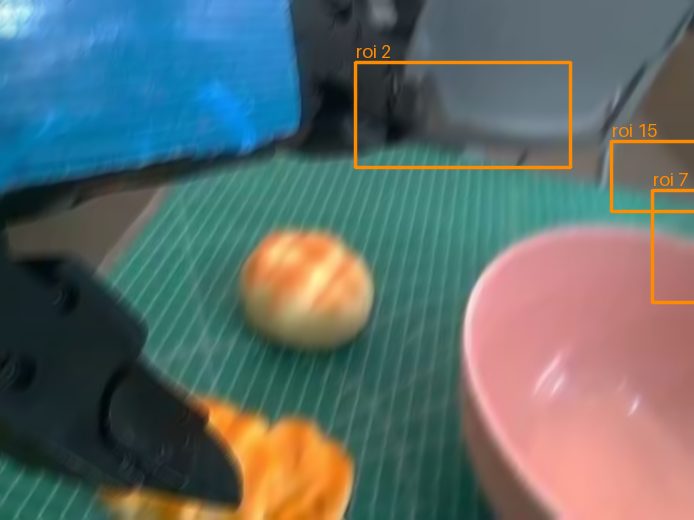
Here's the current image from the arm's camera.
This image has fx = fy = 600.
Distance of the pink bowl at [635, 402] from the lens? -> 13 inches
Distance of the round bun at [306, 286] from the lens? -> 13 inches
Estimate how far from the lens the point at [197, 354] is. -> 13 inches
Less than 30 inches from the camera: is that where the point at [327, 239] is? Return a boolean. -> True
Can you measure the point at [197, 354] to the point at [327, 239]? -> 4 inches
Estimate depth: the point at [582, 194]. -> 20 inches
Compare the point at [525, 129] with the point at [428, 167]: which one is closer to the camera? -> The point at [428, 167]
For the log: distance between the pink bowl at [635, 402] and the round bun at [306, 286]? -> 7 inches
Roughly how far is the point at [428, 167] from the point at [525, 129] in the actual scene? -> 24 inches
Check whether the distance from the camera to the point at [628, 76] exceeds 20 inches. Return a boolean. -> True
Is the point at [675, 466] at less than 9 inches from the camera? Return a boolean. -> False
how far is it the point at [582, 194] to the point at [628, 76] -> 24 inches
